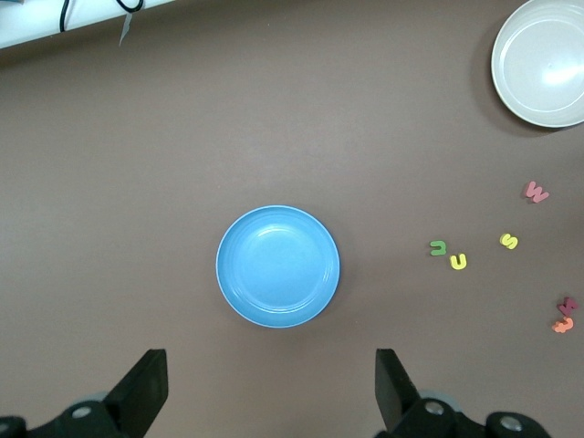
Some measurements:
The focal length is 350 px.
Input: how far do the fingers have to go forward to get to the blue plate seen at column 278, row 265
Answer in a sentence.
Output: Along the gripper's pointing direction, the blue plate lies ahead of the fingertips by 16 in.
